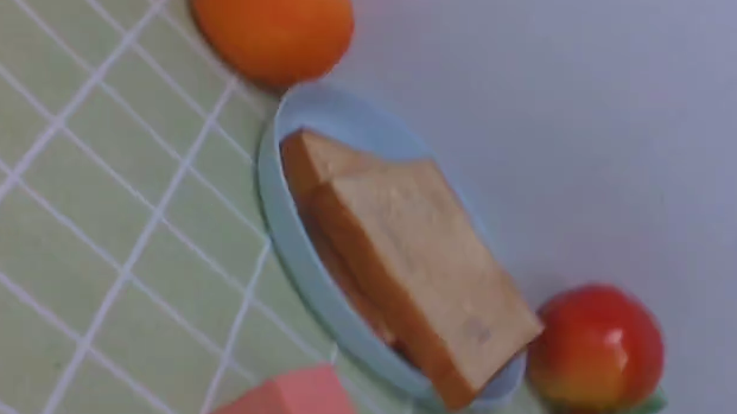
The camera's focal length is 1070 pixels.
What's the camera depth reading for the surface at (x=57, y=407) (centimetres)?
32.6 centimeters
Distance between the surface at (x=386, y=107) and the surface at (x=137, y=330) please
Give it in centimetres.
26.0 centimeters
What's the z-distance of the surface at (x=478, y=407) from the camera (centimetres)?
52.3 centimeters
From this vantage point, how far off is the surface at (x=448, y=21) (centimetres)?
56.5 centimeters
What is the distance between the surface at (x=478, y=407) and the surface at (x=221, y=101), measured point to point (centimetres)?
19.1 centimeters
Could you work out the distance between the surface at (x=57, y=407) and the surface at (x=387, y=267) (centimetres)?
17.7 centimeters
